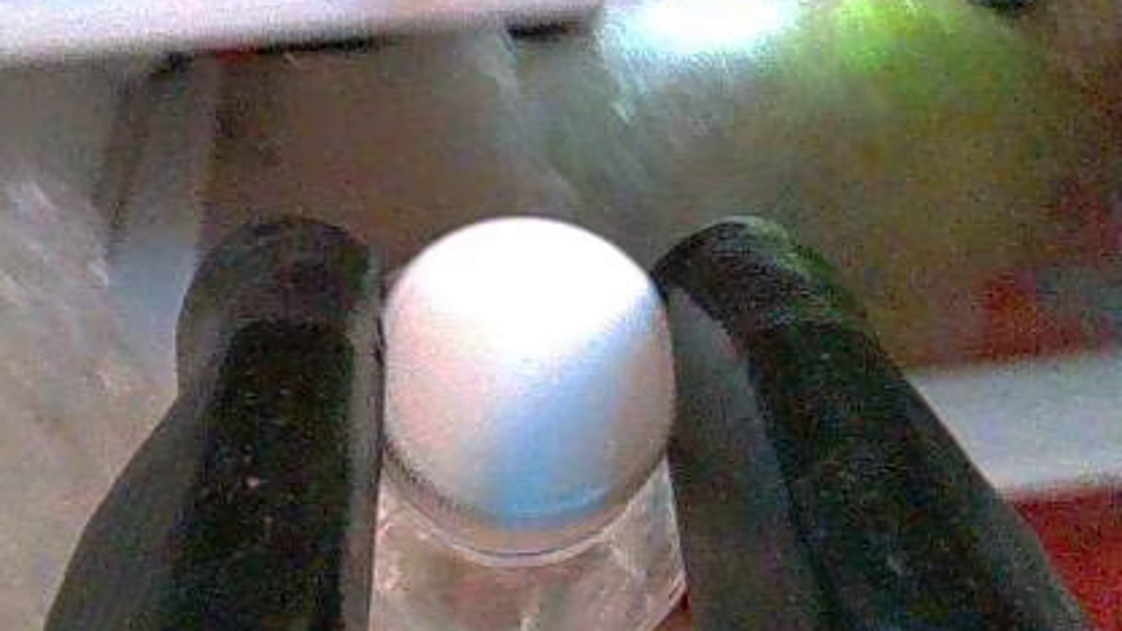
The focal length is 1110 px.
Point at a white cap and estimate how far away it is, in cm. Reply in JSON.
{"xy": [524, 330], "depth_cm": 9.3}
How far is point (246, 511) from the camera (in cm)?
6.2
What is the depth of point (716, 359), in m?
0.082
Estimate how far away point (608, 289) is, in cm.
9.5
